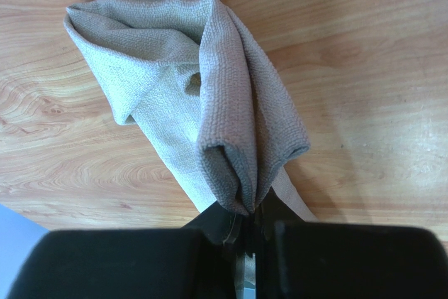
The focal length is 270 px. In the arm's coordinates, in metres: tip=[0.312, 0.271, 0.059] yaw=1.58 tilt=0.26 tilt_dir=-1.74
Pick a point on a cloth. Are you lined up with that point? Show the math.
Cloth: at (184, 71)
Spot straight below the gripper: (265, 127)
Gap right in the picture ≈ -0.042 m
Gap up in the picture ≈ 0.045 m
Picture right, in the arm's axes = (cos(yaw), sin(yaw)) = (cos(1.58), sin(1.58)) = (-0.009, 1.000)
Picture up, in the arm's axes = (-sin(yaw), cos(yaw)) = (-1.000, -0.009)
Move = gap right * picture right + gap up * picture up = -0.042 * (-0.009, 1.000) + 0.045 * (-1.000, -0.009) = (-0.045, -0.042) m
Target = tip + move = (0.312, 0.271) + (-0.045, -0.042) = (0.267, 0.229) m
Distance to move = sqrt((-0.045)^2 + (-0.042)^2) = 0.062 m
Lined up (within 0.02 m)? 0.062 >= 0.02, so no
